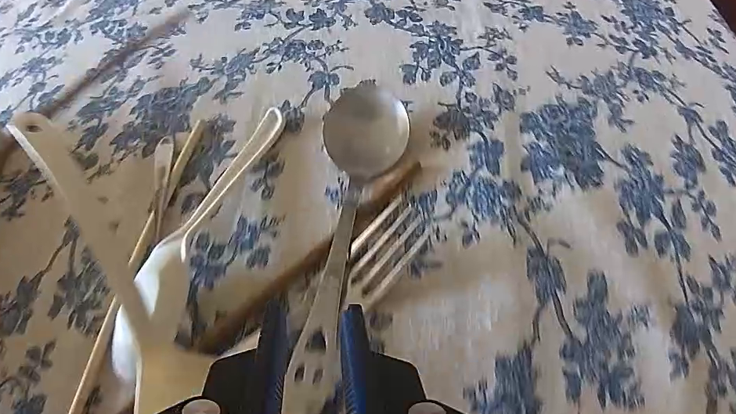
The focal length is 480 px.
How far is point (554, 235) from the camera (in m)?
0.195
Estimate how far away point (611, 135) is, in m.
0.224
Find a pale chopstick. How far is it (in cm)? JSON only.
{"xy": [91, 371], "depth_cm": 18.4}
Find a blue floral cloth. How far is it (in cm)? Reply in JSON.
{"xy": [630, 275], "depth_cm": 17.5}
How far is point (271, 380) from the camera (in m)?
0.090
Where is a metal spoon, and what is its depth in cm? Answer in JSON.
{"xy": [365, 124], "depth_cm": 23.4}
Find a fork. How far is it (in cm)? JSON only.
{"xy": [383, 251], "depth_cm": 20.3}
